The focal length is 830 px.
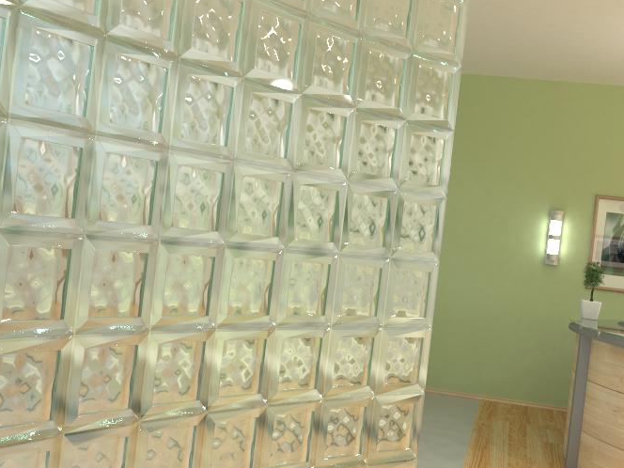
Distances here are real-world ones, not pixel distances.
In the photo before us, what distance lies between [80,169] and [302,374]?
33.8 inches

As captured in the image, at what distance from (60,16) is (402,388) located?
4.68 feet

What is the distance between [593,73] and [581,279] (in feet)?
7.03

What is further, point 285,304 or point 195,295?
point 285,304

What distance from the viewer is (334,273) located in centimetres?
227

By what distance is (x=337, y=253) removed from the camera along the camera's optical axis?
227cm

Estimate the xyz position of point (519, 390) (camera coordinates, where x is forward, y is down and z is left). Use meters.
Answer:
(8.80, 1.68, -2.22)

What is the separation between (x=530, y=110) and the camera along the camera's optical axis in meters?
8.82

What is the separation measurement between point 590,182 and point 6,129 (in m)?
7.95

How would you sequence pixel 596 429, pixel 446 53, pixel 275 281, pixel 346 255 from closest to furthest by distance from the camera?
pixel 275 281 → pixel 346 255 → pixel 446 53 → pixel 596 429

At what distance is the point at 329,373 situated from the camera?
228cm

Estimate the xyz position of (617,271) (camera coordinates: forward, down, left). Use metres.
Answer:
(8.57, 0.39, -3.22)

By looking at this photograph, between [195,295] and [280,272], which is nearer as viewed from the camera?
[195,295]

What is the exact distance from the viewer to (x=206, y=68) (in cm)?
191

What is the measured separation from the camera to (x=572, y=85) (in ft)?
28.6

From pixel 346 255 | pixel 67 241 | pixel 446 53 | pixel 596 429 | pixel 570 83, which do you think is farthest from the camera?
pixel 570 83

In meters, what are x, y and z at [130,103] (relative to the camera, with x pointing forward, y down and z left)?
(1.76, -0.27, 0.37)

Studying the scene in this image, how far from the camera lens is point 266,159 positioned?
81.5 inches

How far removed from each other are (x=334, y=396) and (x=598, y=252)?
22.9 ft

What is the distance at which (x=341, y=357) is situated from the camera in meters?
2.31

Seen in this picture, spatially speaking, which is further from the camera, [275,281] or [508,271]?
[508,271]

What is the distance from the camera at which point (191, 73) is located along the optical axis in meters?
1.88

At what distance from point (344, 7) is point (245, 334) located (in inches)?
35.2
